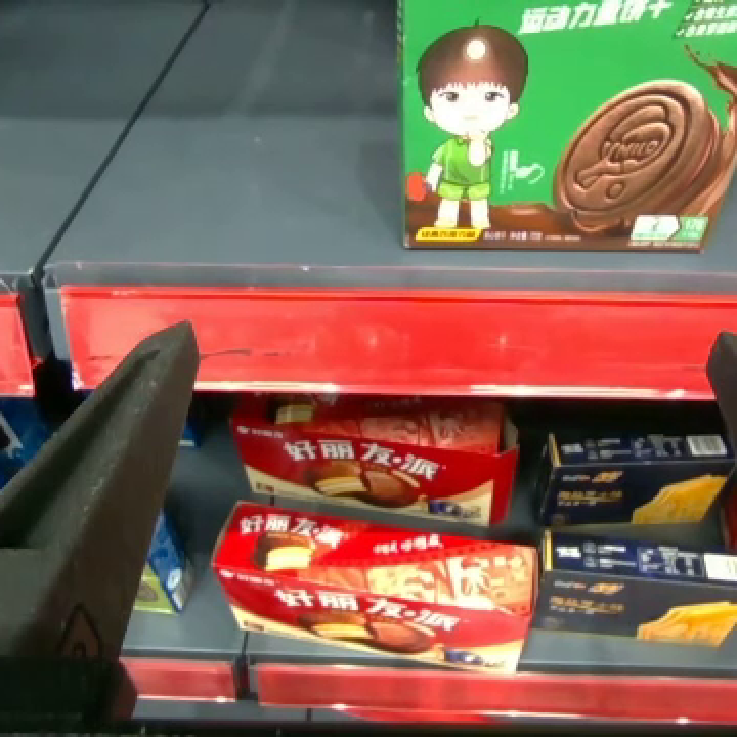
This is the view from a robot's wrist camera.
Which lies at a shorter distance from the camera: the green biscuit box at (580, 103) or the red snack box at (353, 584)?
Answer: The green biscuit box
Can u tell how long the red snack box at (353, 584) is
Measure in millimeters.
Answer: 231 mm
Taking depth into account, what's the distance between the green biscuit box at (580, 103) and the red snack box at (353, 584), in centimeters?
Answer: 37.2 cm
